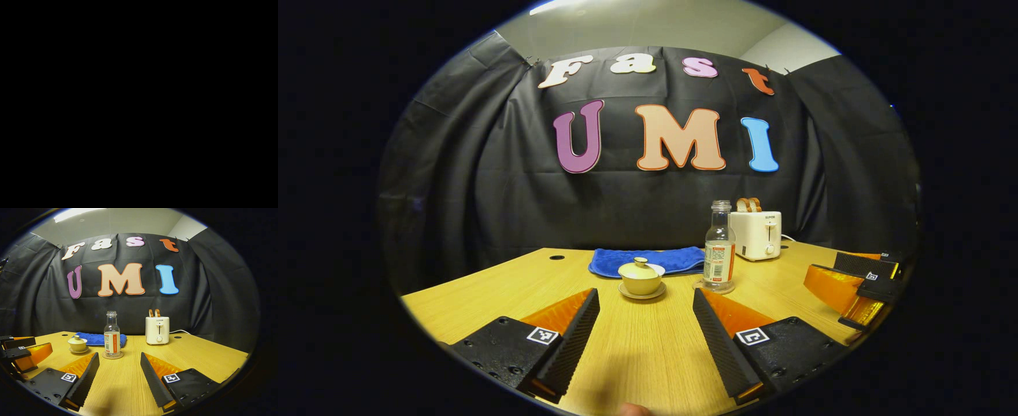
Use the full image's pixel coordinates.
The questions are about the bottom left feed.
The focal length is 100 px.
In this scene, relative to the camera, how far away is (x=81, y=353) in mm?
291

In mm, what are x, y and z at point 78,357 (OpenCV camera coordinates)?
(-222, 201, 256)

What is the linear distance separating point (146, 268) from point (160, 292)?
23.9cm

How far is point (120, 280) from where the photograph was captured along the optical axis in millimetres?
629

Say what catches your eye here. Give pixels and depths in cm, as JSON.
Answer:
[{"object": "bottle", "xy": [112, 335], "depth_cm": 29.9}, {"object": "teacup", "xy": [78, 344], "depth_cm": 28.2}]

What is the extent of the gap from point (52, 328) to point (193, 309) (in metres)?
1.255

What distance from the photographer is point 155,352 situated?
36.6 centimetres

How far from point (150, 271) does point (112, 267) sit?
29.5 cm

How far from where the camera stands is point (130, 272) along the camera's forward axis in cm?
63.9

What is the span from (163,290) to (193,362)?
571 millimetres

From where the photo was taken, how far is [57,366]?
15.4 centimetres

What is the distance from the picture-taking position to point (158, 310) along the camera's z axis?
55.1 cm

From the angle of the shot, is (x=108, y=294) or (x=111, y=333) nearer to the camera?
(x=111, y=333)

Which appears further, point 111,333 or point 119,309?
point 119,309

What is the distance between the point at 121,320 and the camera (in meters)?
0.667

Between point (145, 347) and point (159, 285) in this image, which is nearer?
point (145, 347)

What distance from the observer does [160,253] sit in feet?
2.210

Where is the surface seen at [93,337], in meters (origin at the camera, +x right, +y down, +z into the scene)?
(-0.264, 0.169, 0.476)
